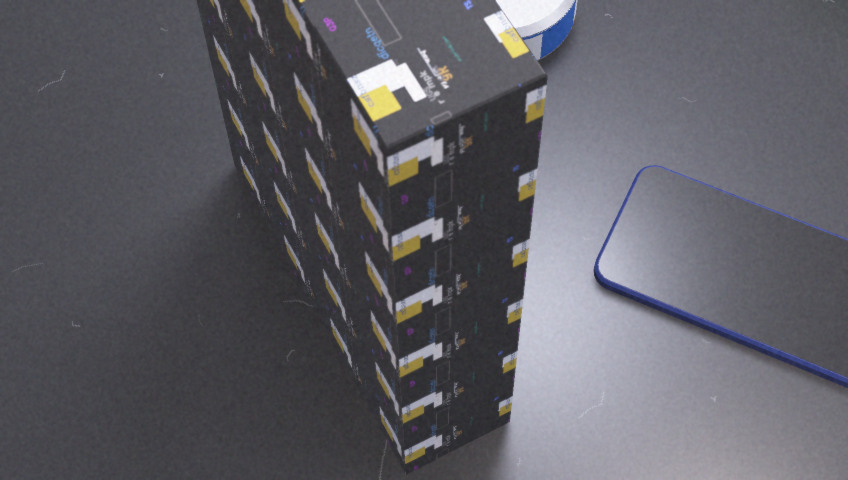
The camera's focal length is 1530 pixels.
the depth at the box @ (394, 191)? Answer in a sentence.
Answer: The box @ (394, 191) is at a depth of 49.3 centimetres.
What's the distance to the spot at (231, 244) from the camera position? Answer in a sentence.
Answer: Judging by eye, the spot at (231, 244) is 79.0 centimetres from the camera.
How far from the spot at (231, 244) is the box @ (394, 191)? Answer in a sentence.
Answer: Measured in 3D, the distance from the box @ (394, 191) to the spot at (231, 244) is 31.1 centimetres.
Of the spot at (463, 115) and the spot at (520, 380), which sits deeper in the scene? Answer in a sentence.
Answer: In this photo, of the spot at (463, 115) and the spot at (520, 380), the more distant one is the spot at (520, 380).
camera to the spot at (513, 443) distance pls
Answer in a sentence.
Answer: Judging by eye, the spot at (513, 443) is 73.7 centimetres from the camera.
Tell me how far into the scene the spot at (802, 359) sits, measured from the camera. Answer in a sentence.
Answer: The depth of the spot at (802, 359) is 74.8 centimetres.
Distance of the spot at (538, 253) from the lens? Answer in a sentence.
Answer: The spot at (538, 253) sits 78.6 centimetres from the camera.
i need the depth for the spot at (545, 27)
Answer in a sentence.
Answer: The spot at (545, 27) sits 81.4 centimetres from the camera.
